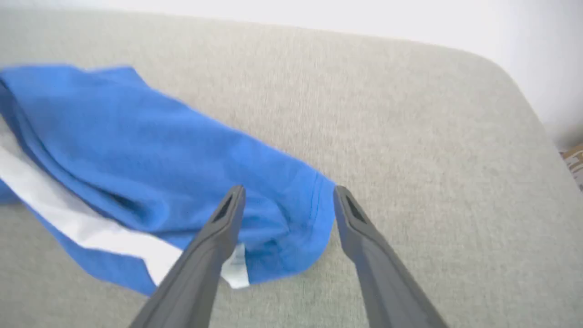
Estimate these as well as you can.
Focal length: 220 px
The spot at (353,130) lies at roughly 21.4 cm from the camera.
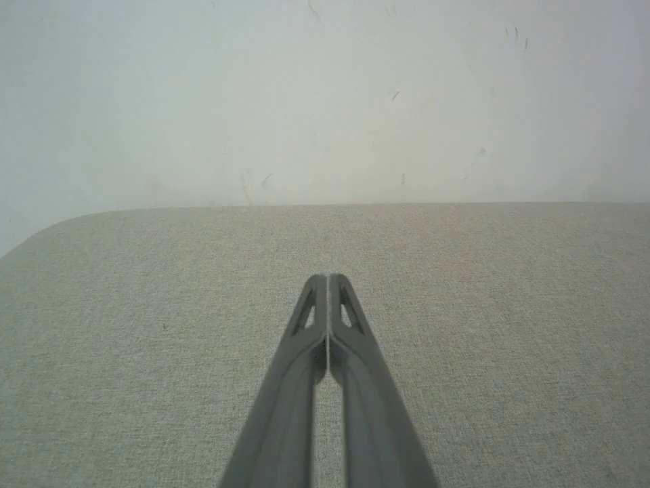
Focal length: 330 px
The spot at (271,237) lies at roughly 36.6 cm from the camera.
